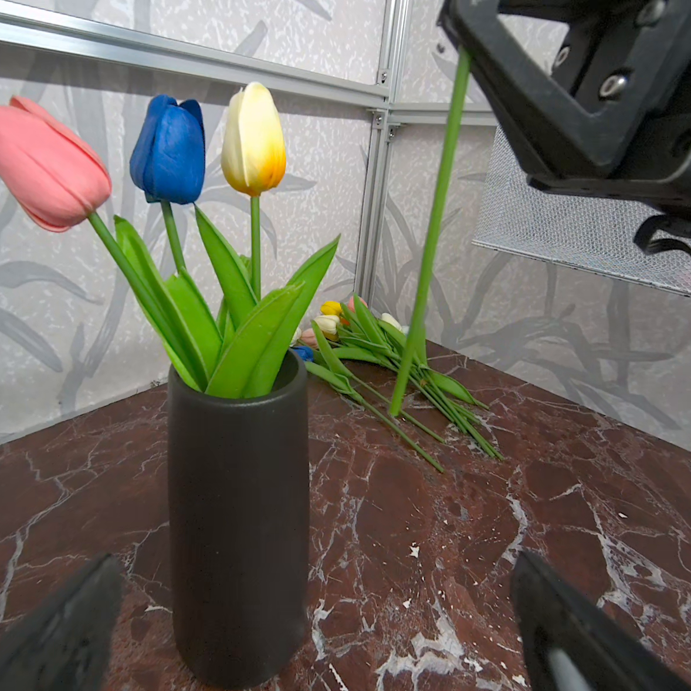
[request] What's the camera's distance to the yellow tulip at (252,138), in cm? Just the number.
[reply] 18.9
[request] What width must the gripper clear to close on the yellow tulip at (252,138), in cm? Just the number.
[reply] 2.9
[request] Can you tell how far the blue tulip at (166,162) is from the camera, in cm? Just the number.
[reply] 17.6
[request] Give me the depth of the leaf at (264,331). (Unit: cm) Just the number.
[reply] 18.2
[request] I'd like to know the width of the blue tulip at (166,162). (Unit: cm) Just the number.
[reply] 3.0
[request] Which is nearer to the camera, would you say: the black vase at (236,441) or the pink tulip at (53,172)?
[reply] pink tulip
